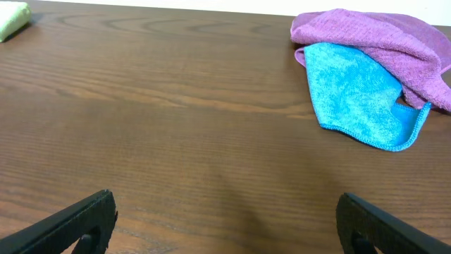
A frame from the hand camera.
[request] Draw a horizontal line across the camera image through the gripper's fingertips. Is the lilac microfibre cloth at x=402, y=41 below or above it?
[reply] above
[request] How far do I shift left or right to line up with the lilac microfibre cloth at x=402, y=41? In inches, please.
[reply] right 9.8
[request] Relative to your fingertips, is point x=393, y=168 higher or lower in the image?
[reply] higher
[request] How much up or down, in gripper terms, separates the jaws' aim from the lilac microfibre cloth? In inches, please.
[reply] up 1.8
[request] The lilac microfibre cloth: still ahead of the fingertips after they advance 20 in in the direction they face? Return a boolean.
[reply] false
